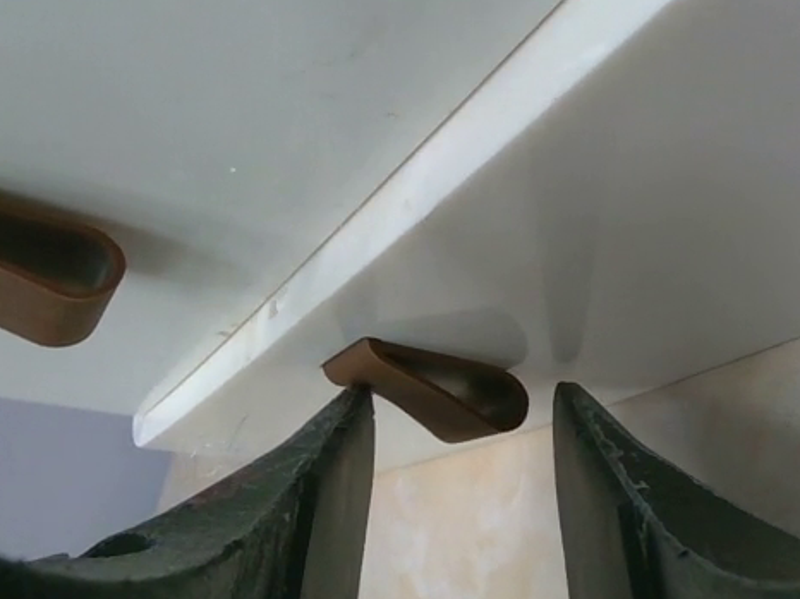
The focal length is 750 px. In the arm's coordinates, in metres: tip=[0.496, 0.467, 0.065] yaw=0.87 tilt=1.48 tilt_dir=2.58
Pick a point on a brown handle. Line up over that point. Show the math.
Brown handle: pixel (26, 268)
Going straight down, the gripper lands at: (465, 397)
Gap right in the image ≈ 0.008 m (measured parallel to the ground, though from here the point appears left of the landing spot)
Gap up in the image ≈ -0.003 m
Image right, in the arm's axes = (cos(yaw), sin(yaw)) = (cos(0.87), sin(0.87)) = (0.645, 0.764)
Image up, in the arm's axes = (-sin(yaw), cos(yaw)) = (-0.764, 0.645)
Move = gap right × image right + gap up × image up = 0.008 × (0.645, 0.764) + (-0.003) × (-0.764, 0.645) = (0.007, 0.004) m
Goal = tip + move = (0.496, 0.467) + (0.007, 0.004) = (0.503, 0.471) m
Length of the move = √(0.007² + 0.004²) = 0.008 m
Lined up before moving (within 0.02 m)? 0.008 < 0.02, so yes
